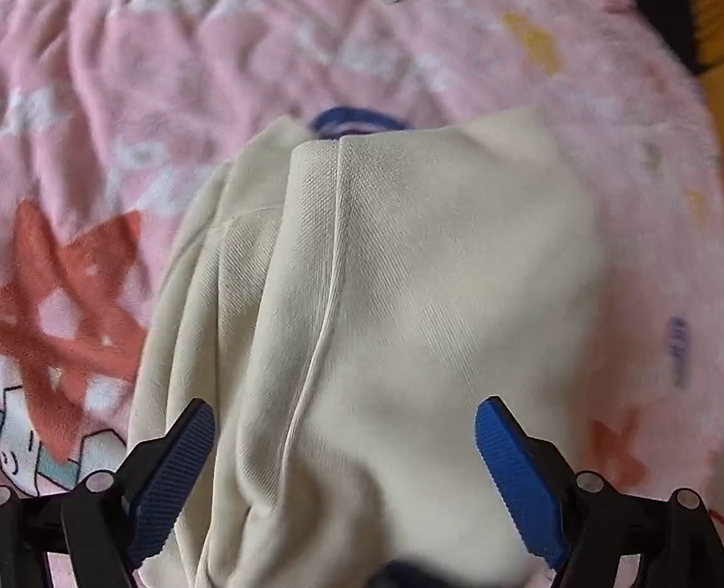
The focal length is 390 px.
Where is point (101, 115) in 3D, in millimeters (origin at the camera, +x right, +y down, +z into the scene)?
(-192, -135, 220)

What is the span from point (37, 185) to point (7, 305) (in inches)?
3.50

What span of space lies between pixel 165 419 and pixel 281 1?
0.350 meters

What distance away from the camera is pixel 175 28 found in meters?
0.239

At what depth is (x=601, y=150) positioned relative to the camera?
410 millimetres

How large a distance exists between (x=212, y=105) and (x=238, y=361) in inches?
7.48

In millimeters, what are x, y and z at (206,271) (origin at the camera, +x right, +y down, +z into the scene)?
(-82, -12, 195)

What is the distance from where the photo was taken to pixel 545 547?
2.56 inches

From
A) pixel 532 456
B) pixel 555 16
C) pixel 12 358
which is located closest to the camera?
pixel 532 456

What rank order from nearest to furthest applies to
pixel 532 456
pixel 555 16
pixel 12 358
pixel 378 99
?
pixel 532 456 < pixel 12 358 < pixel 378 99 < pixel 555 16

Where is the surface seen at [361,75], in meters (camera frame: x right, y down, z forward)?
(0.001, -0.188, 0.297)

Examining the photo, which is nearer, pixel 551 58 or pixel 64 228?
pixel 64 228

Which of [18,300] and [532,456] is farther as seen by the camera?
[18,300]

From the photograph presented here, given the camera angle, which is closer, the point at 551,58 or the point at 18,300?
the point at 18,300

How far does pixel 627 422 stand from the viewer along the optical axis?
357 millimetres

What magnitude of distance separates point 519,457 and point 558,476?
12 mm

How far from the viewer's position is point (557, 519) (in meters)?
0.064

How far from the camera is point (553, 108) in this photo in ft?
1.274

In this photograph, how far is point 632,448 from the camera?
14.27 inches

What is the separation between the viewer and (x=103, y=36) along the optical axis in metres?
0.217

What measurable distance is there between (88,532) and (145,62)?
0.313 meters

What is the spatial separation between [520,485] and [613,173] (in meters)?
0.480

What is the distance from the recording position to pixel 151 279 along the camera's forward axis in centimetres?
22.7
